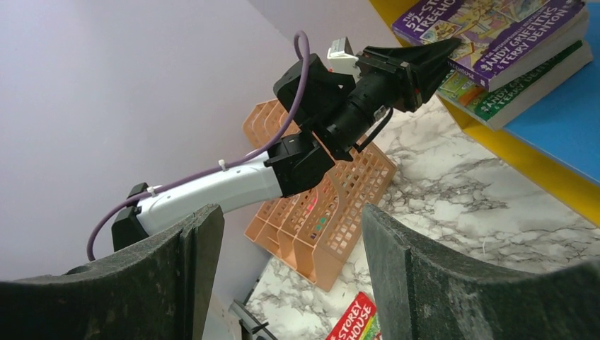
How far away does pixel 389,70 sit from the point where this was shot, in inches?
Roughly 15.1in from the viewpoint.
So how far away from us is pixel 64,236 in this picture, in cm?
I'd say 66.0cm.
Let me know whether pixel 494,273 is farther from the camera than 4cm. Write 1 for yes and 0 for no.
1
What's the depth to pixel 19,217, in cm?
The camera is 62.0cm from pixel 19,217.
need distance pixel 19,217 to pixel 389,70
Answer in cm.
The distance is about 75.9cm.
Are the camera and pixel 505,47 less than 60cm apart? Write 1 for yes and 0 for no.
1
